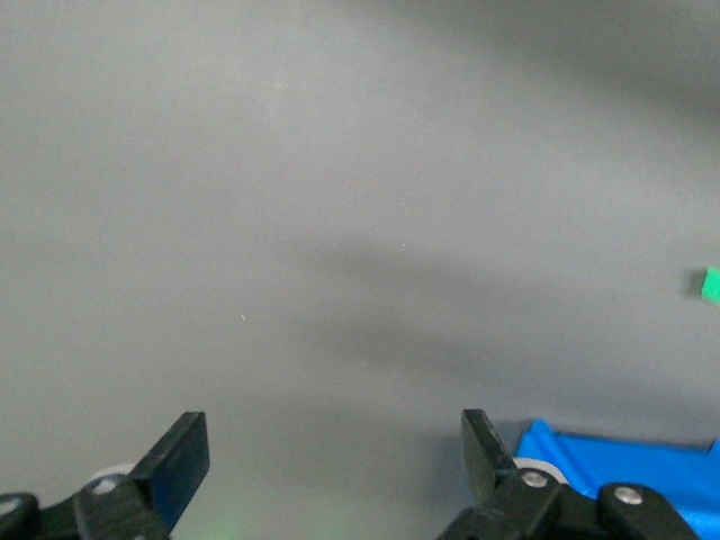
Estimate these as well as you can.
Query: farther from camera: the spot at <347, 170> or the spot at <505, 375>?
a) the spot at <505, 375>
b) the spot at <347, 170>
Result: a
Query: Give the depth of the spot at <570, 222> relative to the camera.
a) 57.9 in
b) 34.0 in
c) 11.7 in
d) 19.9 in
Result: d
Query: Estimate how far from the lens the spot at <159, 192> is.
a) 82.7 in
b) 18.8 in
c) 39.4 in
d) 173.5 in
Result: b
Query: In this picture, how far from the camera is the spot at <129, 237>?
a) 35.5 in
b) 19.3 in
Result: b
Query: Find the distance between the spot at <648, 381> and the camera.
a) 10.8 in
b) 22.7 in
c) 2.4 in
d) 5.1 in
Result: b
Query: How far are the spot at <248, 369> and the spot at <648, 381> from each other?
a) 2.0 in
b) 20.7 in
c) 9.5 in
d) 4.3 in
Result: b
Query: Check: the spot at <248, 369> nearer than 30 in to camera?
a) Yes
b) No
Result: a
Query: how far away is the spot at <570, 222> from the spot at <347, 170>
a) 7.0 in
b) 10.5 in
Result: b
